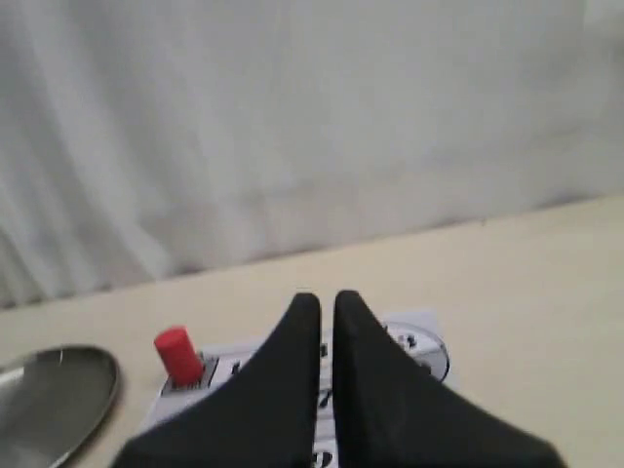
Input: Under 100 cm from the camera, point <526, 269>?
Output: yep
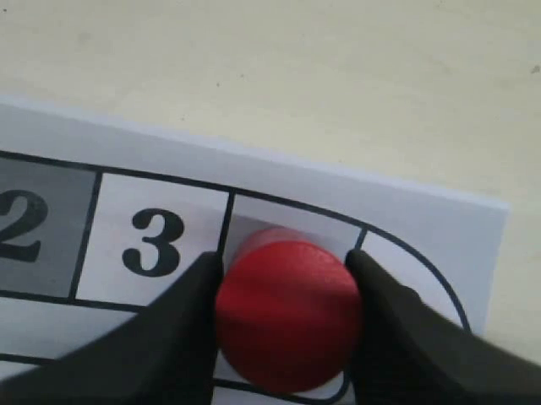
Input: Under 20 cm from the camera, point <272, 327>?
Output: yep
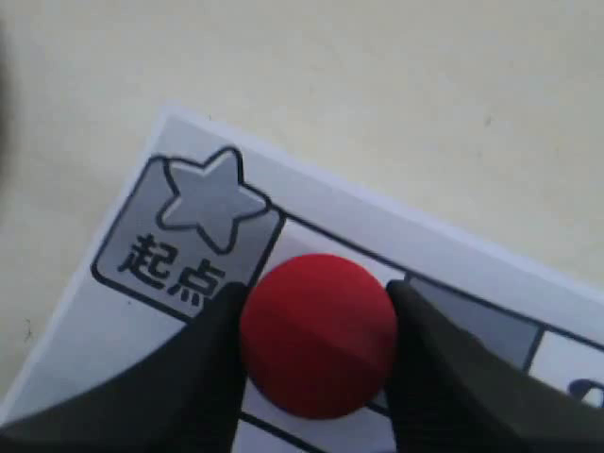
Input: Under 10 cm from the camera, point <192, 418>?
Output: yep
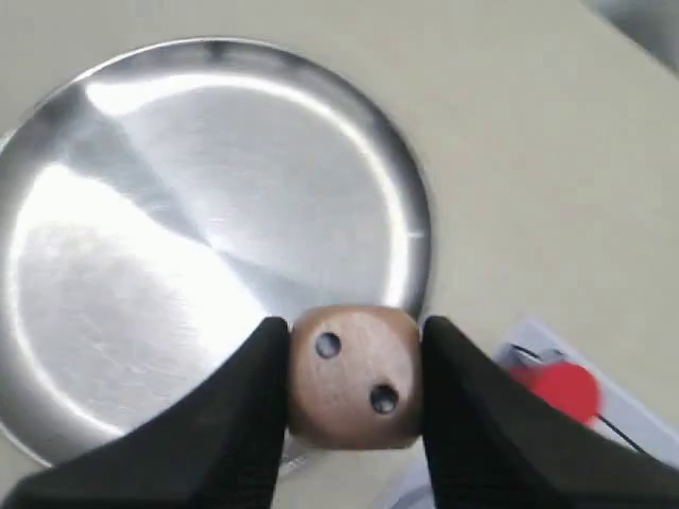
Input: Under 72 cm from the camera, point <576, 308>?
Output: yep
